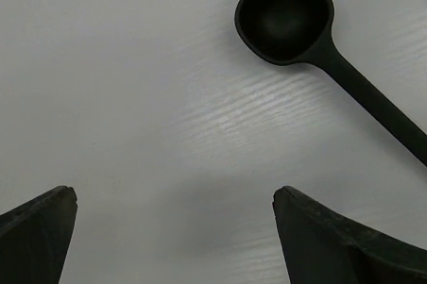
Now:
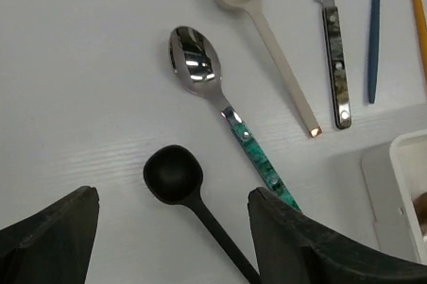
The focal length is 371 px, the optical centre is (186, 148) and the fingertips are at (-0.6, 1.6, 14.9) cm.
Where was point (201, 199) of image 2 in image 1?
[337, 50]
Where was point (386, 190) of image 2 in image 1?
out of view
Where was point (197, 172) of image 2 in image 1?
[324, 4]
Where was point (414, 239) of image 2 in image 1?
out of view
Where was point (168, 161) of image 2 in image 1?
out of view
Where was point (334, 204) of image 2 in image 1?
out of view
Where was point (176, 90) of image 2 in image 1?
out of view
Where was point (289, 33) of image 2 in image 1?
out of view
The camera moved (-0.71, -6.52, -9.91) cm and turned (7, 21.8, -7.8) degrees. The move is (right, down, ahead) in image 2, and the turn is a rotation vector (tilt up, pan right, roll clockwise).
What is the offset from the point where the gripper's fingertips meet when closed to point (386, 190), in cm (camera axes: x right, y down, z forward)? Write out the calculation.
In image 1: out of view, so can't triangulate
Estimated depth ≈ 29.4 cm
Right of the camera ≈ 16.0 cm
Down from the camera ≈ 3.3 cm
From the fingertips = (right, down, depth) − fingertips = (16.0, 3.3, 29.4) − (-0.6, 1.6, 14.9) = (16.6, 1.7, 14.5) cm
Is that point where the fingertips would close? no
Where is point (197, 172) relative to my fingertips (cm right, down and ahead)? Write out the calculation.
In image 1: (324, 4)
Lens distortion: small
Without the rotation = (324, 4) rotated by (-7, -21.8, 7.8) degrees = (188, 71)
Shift in y = 71 − 172 = -101 px
Pixels from centre = 71 − 148 = -77 px
Depth = (focal length × move down − pixels from centre × move ahead) ÷ shift = (371 × (-6.52) − (-77) × (-9.91)) ÷ (-101) = (-2418.92 − 763.07) ÷ (-101) = -3181.99 ÷ (-101) = 31.5 cm
Right of the camera = (x − centre x) × depth ÷ focal length = (197 − 186) × 31.5 ÷ 371 = 0.9 cm
Down from the camera = (y − centre y) × depth ÷ focal length = (172 − 148) × 31.5 ÷ 371 = 2.0 cm
From the fingertips = (right, down, depth) − fingertips = (0.9, 2.0, 31.5) − (-0.6, 1.6, 14.9) = (1.5, 0.4, 16.6) cm
Is that point where the fingertips would close? no
